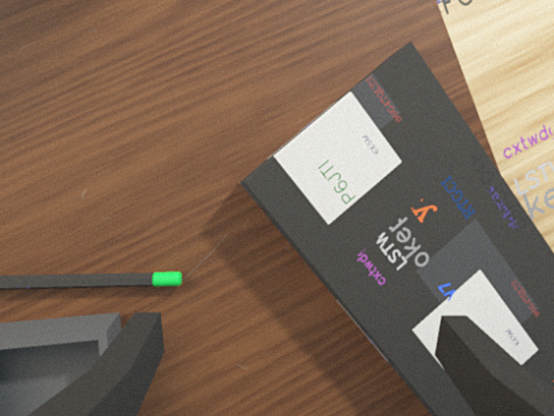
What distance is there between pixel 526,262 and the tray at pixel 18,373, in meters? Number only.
0.277
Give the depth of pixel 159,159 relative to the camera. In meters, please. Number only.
0.184
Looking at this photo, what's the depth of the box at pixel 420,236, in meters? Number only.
0.187
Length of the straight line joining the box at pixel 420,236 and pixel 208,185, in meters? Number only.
0.115
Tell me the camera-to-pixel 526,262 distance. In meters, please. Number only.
0.199
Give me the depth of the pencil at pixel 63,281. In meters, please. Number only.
0.172
